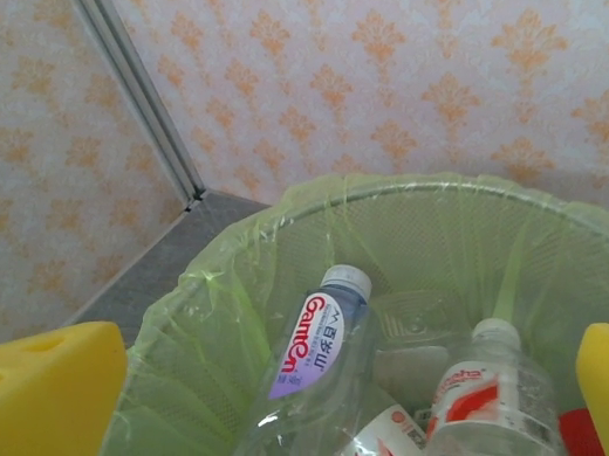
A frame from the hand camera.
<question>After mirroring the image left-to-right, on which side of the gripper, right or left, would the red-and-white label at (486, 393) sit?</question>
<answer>Left.</answer>
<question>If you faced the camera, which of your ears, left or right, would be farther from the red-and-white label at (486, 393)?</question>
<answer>Right.</answer>
